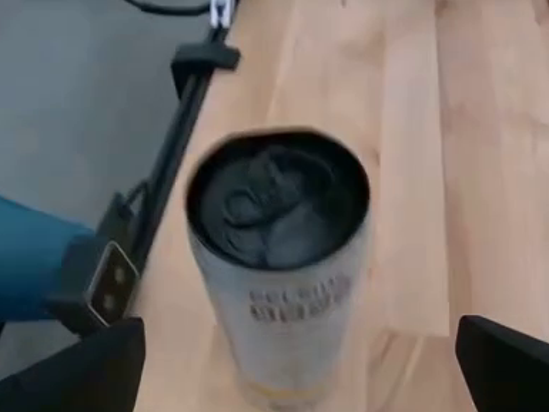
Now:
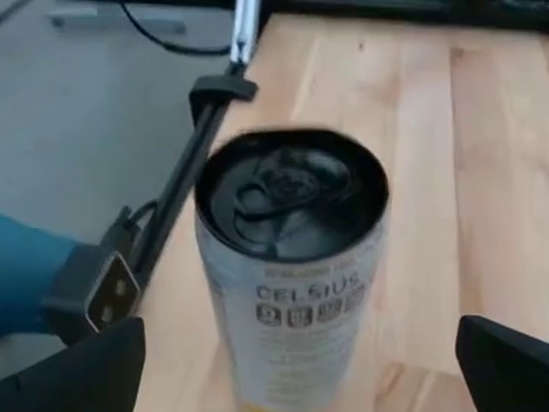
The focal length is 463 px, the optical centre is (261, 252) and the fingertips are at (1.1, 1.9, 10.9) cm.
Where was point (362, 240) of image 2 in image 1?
[346, 244]
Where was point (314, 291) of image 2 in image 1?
[303, 293]
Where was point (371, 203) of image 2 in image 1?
[354, 202]
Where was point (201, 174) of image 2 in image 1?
[191, 182]
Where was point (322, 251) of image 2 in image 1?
[309, 257]
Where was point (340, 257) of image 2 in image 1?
[325, 261]
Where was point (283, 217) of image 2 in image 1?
[270, 223]
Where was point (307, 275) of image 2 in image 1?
[296, 280]
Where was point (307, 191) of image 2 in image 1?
[292, 195]
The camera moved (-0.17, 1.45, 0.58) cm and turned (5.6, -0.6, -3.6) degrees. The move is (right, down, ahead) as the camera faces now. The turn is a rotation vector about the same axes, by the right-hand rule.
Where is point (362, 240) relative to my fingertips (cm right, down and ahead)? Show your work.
Match in image 1: (346, 244)
Lens distortion: small
With the camera's turn undone = (346, 244) rotated by (-5.6, 0.6, 3.6) degrees = (350, 295)
Shift in y = 295 − 240 = 55 px
Pixels from centre = 295 − 252 = 43 px
Depth = (focal length × move down − pixels from centre × move ahead) / shift = (463 × 1.45 − 43 × 0.58) / 55 = (671.35 − 24.94) / 55 = 646.41 / 55 = 11.8 cm
Right of the camera = (x − centre x) × depth / focal length = (362 − 261) × 11.8 / 463 = 2.6 cm
Down from the camera = (y − centre y) × depth / focal length = (240 − 252) × 11.8 / 463 = -0.3 cm
Offset = (right, down, depth) − fingertips = (2.6, -0.3, 11.8) − (1.1, 1.9, 10.9) = (1.5, -2.2, 0.9) cm
If I closed now, would that point be between the fingertips? maybe
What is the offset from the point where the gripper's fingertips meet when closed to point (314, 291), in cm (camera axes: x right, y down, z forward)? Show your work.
Match in image 1: (303, 293)
Lens distortion: small
With the camera's turn undone = (303, 293) rotated by (-5.6, 0.6, 3.6) degrees = (304, 342)
Shift in y = 342 − 291 = 51 px
Pixels from centre = 342 − 252 = 90 px
Depth = (focal length × move down − pixels from centre × move ahead) / shift = (463 × 1.45 − 90 × 0.58) / 51 = (671.35 − 52.2) / 51 = 619.15 / 51 = 12.1 cm
Right of the camera = (x − centre x) × depth / focal length = (314 − 261) × 12.1 / 463 = 1.4 cm
Down from the camera = (y − centre y) × depth / focal length = (291 − 252) × 12.1 / 463 = 1.0 cm
Offset = (right, down, depth) − fingertips = (1.4, 1.0, 12.1) − (1.1, 1.9, 10.9) = (0.3, -0.9, 1.2) cm
If I closed now, would that point be between the fingertips? maybe
